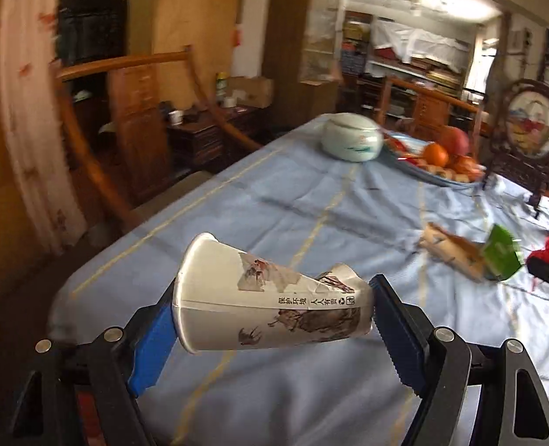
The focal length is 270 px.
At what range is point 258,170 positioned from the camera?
458mm

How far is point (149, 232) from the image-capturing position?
0.294m

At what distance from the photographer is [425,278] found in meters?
0.295

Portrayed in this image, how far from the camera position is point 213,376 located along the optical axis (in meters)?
0.173

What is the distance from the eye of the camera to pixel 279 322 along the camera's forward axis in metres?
0.094

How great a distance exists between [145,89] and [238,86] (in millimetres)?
1691

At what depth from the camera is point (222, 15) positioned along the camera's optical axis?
183.7 cm

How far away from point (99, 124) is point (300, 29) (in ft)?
7.961

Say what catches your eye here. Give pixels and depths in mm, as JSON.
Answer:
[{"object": "crushed white paper cup", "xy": [275, 305], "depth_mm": 94}]

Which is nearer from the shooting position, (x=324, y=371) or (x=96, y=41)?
(x=324, y=371)

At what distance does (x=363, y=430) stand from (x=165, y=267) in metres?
0.234

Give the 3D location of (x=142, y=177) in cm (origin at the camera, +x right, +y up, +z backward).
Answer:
(-42.8, 14.2, -78.7)

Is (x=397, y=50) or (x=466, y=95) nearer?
(x=466, y=95)

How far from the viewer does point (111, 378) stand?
50 millimetres

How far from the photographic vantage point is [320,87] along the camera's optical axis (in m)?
2.351

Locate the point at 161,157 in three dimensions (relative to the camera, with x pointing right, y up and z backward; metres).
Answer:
(-0.383, 0.217, -0.839)

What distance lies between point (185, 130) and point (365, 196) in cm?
148.5

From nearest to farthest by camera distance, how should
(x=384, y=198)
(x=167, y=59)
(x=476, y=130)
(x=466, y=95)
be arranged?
1. (x=384, y=198)
2. (x=167, y=59)
3. (x=476, y=130)
4. (x=466, y=95)
